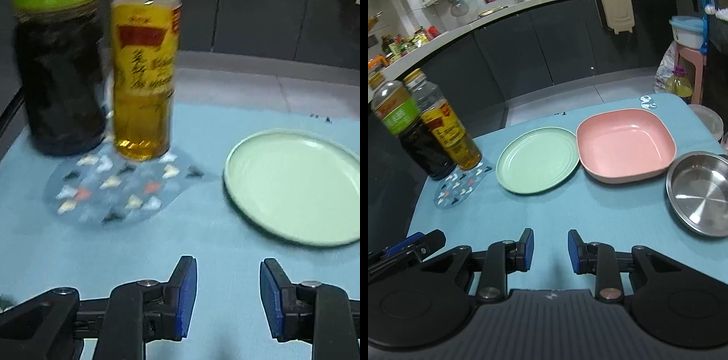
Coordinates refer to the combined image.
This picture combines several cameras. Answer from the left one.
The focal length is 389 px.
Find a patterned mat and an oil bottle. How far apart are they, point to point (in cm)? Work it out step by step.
Patterned mat: pixel (117, 192), depth ~ 29.9 cm
Oil bottle: pixel (145, 37), depth ~ 25.8 cm
Offset across the image ~ 11.5 cm
Depth offset = 29.9 - 25.8 = 4.1 cm
Distance = sqrt(offset across the image**2 + depth offset**2) = sqrt(11.5**2 + 4.1**2) = 12.2 cm
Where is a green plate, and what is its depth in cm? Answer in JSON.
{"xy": [303, 187], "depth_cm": 32.8}
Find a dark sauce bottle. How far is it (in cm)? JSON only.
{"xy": [60, 37], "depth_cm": 25.6}
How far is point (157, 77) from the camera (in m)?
0.284
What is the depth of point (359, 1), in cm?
117.5
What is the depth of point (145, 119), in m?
0.307
